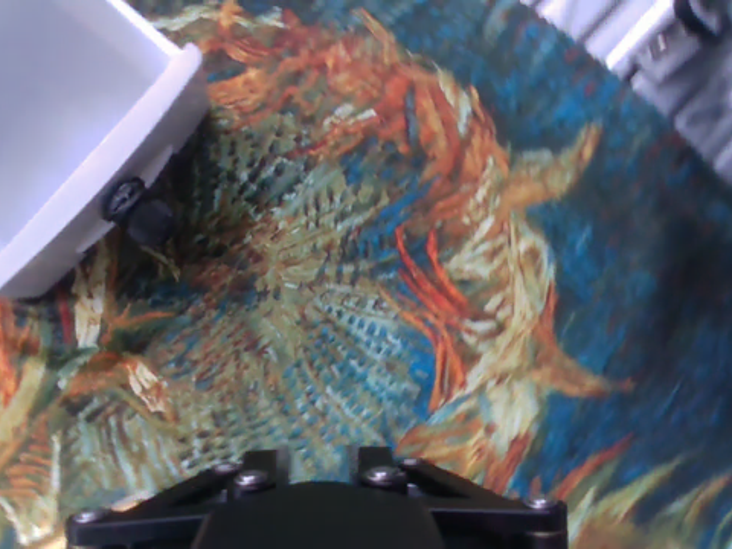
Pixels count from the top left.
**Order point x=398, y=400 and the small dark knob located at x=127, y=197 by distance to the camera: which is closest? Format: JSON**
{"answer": "small dark knob located at x=127, y=197"}

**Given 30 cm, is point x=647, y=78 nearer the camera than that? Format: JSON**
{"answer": false}

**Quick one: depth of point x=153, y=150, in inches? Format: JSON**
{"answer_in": 15.2}

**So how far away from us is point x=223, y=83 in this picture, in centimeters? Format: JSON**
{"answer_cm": 44.9}

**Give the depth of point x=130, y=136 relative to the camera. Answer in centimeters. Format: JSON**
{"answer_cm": 35.3}

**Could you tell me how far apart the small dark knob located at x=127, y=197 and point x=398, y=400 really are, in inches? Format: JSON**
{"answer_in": 8.4}

